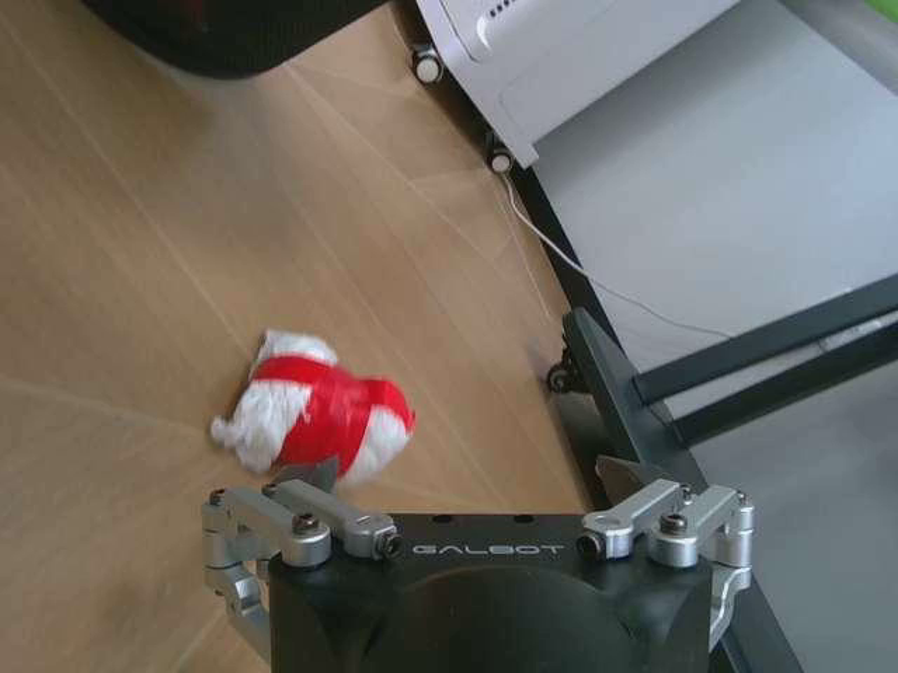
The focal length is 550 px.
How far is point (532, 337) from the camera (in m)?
0.785
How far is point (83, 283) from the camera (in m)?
0.221
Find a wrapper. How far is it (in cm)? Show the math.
Pixel: (316, 412)
Endpoints: (247, 382), (387, 465)
Apparent span = √((387 − 247)² + (465 − 382)²) = 163 px
True span ≈ 7.8 cm
Distance from the camera = focal length × true span ÷ apparent span = 550 × 7.8 ÷ 163 = 26.3 cm
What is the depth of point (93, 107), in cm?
27.4
